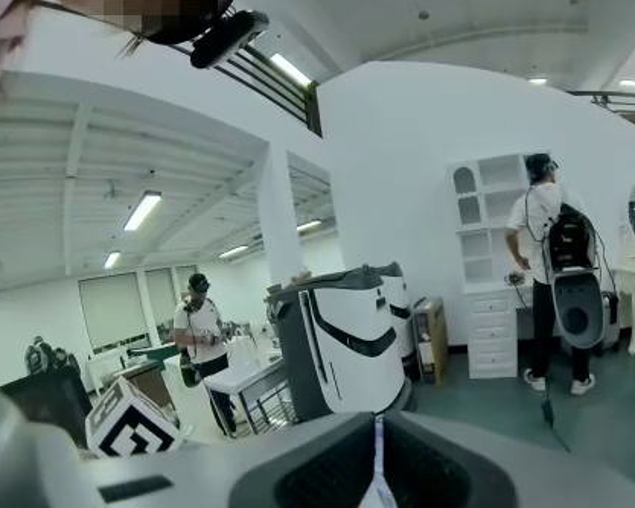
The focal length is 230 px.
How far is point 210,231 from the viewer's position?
4799 mm

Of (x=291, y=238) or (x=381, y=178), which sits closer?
(x=291, y=238)

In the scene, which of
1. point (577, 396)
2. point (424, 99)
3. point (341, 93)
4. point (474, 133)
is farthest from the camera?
point (341, 93)

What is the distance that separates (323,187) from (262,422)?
342.4 centimetres

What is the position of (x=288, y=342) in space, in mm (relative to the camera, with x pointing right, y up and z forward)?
(-190, -529, 1344)

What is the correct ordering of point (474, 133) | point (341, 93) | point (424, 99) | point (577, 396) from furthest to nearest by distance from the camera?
point (341, 93) > point (424, 99) > point (474, 133) > point (577, 396)

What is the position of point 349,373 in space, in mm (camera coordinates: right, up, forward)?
(149, -630, 1105)

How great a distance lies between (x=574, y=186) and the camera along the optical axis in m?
1.252

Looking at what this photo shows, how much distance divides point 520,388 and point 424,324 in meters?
0.891

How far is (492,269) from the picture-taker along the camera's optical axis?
1612 millimetres

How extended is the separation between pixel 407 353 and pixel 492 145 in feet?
6.917

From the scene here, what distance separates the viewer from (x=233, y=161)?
105.19 inches

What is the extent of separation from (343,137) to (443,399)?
2.891 metres

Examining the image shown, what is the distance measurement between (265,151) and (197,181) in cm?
129.5

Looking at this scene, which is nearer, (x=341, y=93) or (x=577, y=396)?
(x=577, y=396)

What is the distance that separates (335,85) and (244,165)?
59.72 inches

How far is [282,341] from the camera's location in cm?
137.3

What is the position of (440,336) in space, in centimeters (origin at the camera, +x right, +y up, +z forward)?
(105.0, -70.3, 169.4)

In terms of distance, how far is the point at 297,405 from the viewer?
130.9 cm

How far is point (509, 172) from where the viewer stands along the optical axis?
61.41 inches

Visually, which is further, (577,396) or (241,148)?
(241,148)

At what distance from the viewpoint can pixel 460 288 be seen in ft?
6.198

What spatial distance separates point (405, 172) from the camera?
2.231 m
